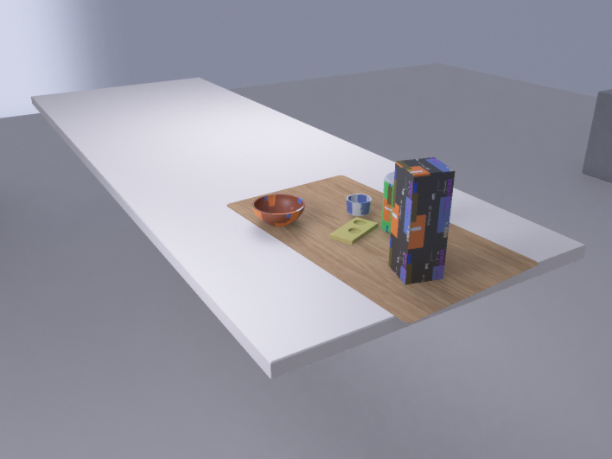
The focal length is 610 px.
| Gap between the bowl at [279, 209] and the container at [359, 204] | 9.5 cm |
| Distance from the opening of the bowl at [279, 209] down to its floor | 3.7 cm |
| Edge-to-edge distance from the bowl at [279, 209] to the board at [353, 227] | 7.4 cm |
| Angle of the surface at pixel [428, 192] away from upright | 0 degrees |
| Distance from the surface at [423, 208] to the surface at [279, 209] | 38.0 cm |
